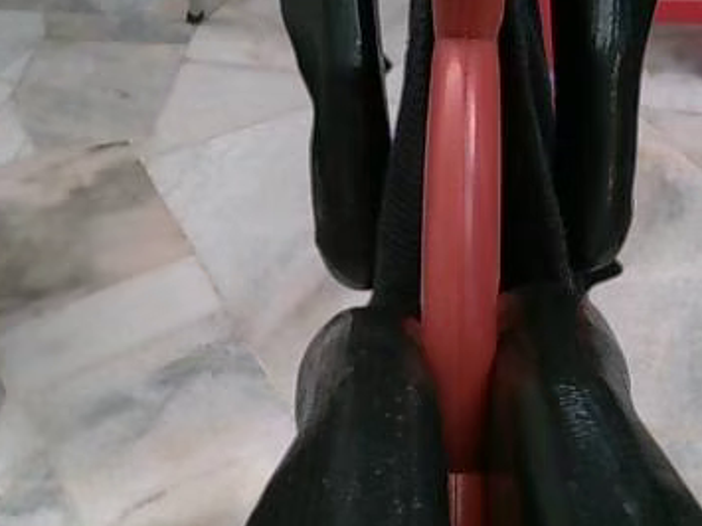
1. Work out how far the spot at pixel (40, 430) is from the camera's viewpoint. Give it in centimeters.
98.6cm, roughly.
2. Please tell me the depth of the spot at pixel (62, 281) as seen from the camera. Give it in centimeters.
Its depth is about 112.2cm.
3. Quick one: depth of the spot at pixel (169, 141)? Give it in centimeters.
125.8cm from the camera.
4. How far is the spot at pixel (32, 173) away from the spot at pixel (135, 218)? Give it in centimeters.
Roughly 22.3cm.
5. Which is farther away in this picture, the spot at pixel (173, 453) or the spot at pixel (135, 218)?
The spot at pixel (135, 218) is the more distant one.
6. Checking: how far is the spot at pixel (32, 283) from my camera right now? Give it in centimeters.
It's 113.2cm away.
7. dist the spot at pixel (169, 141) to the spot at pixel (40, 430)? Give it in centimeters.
roughly 48.9cm
